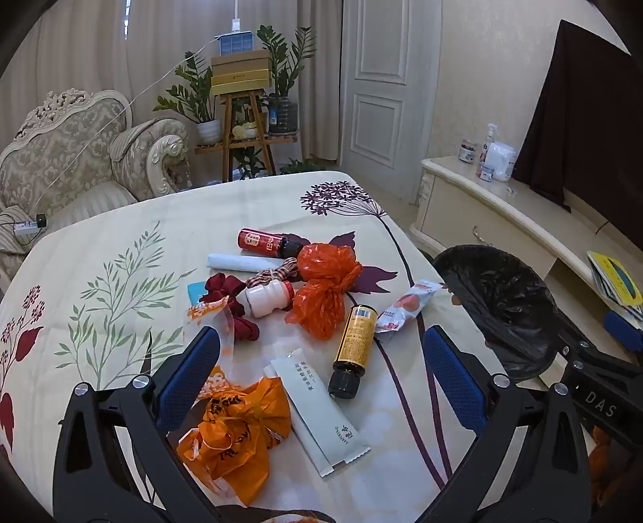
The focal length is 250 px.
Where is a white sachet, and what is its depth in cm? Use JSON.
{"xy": [321, 410], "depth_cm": 14.0}
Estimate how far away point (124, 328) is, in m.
0.179
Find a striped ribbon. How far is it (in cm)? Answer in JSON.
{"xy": [277, 274], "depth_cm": 22.8}
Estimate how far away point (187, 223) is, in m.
0.317
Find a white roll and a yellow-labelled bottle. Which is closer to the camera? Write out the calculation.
White roll: at (237, 264), depth ~ 24.2 cm
Yellow-labelled bottle: at (355, 350), depth ~ 16.2 cm
Compare the depths: 16.2 < 24.2
Closer to the camera: yellow-labelled bottle
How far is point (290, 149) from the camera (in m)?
1.912
